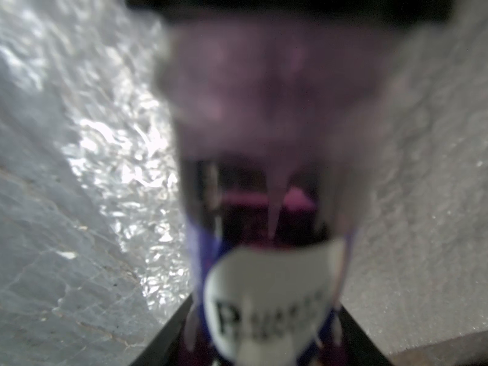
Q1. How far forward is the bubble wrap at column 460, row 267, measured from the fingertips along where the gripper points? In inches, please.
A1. approximately 1.6 inches

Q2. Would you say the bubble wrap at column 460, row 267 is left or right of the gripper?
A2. right

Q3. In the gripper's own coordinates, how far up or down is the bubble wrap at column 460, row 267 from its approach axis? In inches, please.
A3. down: 0.9 inches

